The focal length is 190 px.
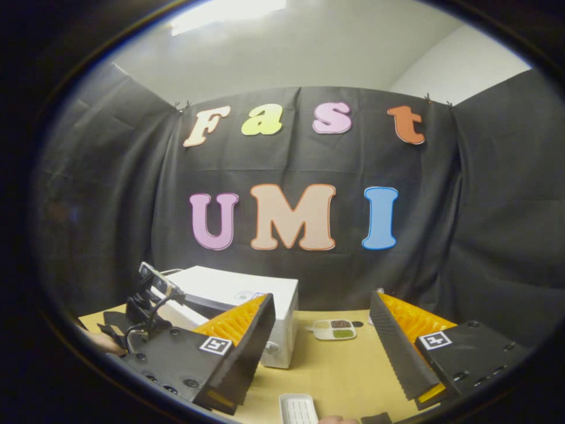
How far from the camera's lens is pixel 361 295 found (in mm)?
739

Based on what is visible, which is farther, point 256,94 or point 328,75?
point 328,75

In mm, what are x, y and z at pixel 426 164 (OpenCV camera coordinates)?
(672, -268, 680)

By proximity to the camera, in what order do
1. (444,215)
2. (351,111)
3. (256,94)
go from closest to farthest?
1. (444,215)
2. (351,111)
3. (256,94)

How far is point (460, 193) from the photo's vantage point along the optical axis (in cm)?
60.2

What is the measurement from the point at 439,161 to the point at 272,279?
954 millimetres

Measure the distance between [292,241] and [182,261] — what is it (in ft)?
2.061

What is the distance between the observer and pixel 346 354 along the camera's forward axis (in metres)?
0.421

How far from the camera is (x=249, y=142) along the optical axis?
0.868 meters

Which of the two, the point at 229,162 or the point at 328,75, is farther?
the point at 328,75

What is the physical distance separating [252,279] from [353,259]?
1.433 ft

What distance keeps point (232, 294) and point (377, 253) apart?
24.47 inches

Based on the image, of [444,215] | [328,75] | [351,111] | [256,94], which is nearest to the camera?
[444,215]

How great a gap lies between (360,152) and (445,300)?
3.155 feet

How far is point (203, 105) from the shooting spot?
0.958m

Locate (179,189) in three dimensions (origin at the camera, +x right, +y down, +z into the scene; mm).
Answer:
(-568, -135, 918)

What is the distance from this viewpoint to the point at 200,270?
2.177ft

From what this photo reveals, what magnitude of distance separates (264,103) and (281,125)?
223 mm

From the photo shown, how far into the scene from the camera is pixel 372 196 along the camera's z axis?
743 mm

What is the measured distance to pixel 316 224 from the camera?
2.575 ft

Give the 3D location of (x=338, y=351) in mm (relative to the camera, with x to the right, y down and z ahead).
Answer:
(156, 533, 446)

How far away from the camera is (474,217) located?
0.501 metres

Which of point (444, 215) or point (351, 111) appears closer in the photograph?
point (444, 215)
